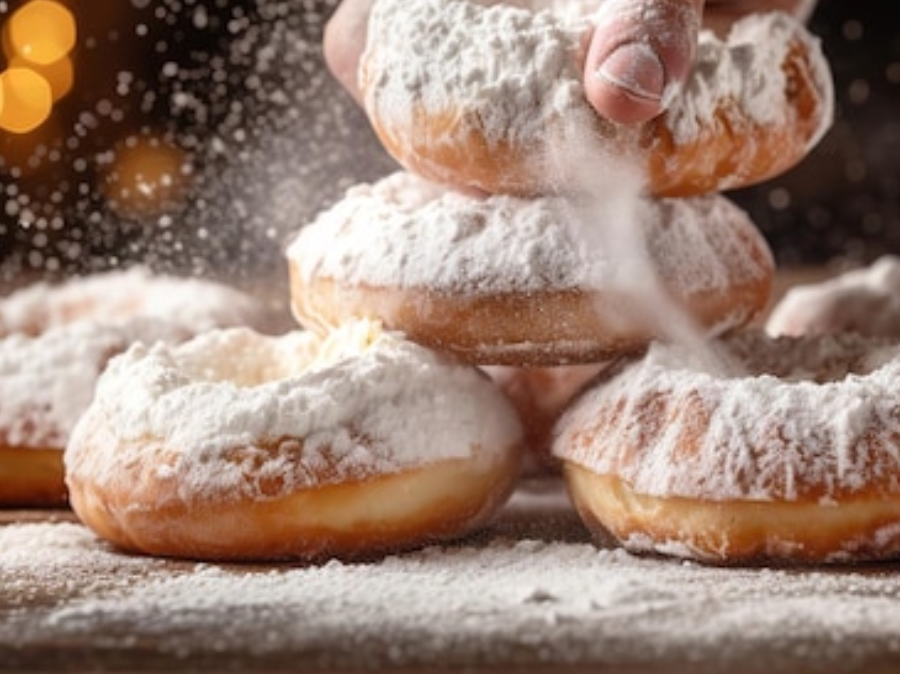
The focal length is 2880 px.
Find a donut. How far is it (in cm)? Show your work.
Pixel: (528, 270)
Endpoints: (292, 265), (770, 275)
Span in the image = sqrt((770 - 292)^2 + (275 - 265)^2) = 478 px
Actual span: about 9.0 cm
Depth = focal length * actual span / span in the image = 2880 * 9.0 / 478 = 54.2 cm
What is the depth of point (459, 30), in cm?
54.3
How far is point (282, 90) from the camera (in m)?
0.64
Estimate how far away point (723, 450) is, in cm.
51.3
